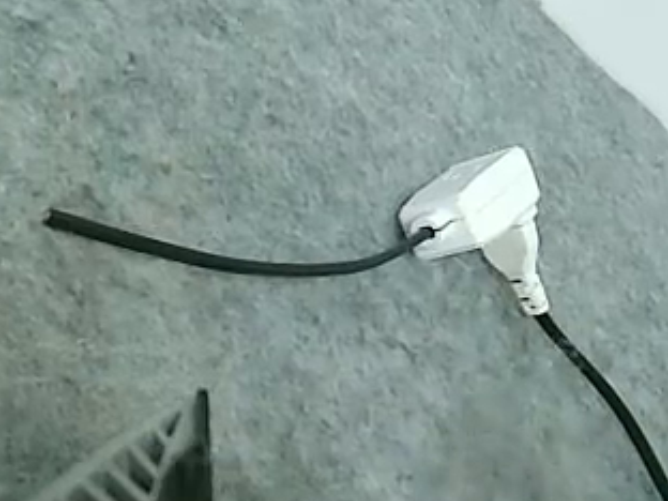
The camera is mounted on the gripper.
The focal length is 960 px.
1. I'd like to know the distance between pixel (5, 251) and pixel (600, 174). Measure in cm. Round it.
31 centimeters
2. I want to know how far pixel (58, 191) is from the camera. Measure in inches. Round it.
9 inches
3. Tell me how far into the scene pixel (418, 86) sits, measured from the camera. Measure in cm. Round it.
37 centimeters
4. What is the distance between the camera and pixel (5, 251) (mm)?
208 millimeters
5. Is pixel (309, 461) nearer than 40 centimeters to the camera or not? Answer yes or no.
Yes
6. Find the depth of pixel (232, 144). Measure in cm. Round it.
28 centimeters
